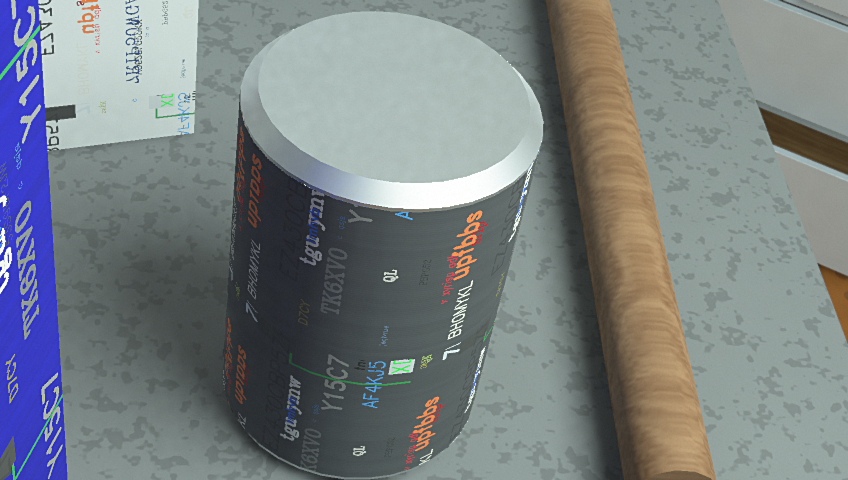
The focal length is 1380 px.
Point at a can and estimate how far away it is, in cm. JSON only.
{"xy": [371, 237], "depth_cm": 31.4}
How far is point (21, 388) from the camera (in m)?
0.248
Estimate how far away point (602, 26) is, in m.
0.516
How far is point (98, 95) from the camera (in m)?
0.452
